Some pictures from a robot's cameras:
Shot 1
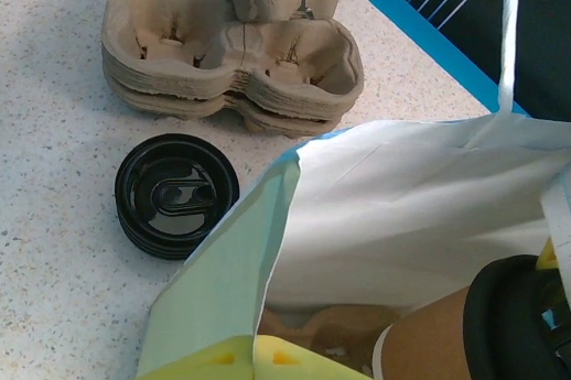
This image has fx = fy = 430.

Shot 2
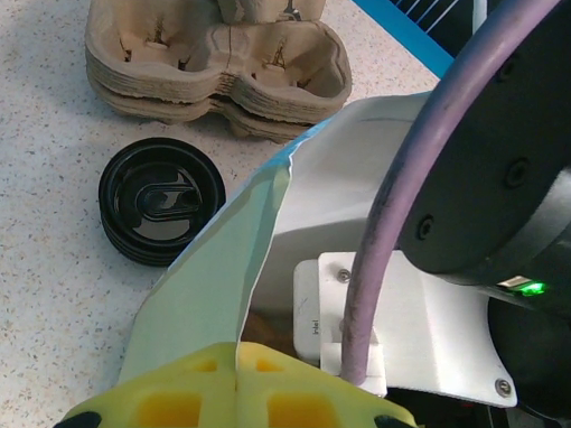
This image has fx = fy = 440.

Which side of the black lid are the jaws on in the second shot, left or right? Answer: right
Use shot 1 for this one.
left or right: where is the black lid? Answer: left
